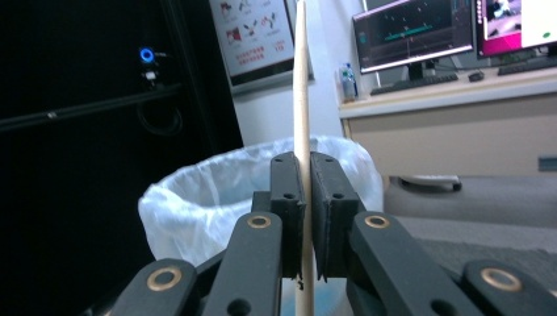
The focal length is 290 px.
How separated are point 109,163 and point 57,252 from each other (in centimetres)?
42.2

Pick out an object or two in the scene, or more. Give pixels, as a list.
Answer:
- bin (197, 198)
- stick (301, 79)

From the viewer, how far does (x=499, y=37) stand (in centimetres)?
137.2

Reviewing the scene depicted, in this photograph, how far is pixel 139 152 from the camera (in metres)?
1.476

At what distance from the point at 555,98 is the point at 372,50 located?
3.003 feet

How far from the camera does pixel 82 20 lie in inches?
49.57

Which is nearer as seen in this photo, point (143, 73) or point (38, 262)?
point (38, 262)

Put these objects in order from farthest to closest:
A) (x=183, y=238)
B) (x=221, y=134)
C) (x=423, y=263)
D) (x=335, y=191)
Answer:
(x=221, y=134) > (x=183, y=238) > (x=335, y=191) > (x=423, y=263)

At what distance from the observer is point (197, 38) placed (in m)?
1.605

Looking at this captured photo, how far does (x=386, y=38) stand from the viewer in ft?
5.444

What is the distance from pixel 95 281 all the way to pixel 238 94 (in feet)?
4.185

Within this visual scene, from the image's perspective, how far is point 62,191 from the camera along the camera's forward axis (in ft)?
3.951

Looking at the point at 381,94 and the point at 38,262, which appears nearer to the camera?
the point at 38,262

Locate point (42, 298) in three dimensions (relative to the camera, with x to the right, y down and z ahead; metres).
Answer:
(-0.953, 0.565, 1.151)

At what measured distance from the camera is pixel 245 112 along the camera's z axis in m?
1.898

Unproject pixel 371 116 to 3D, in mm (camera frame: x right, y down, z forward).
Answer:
(486, -218, 1473)

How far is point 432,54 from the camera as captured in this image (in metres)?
1.559

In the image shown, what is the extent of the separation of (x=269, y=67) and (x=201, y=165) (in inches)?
53.89
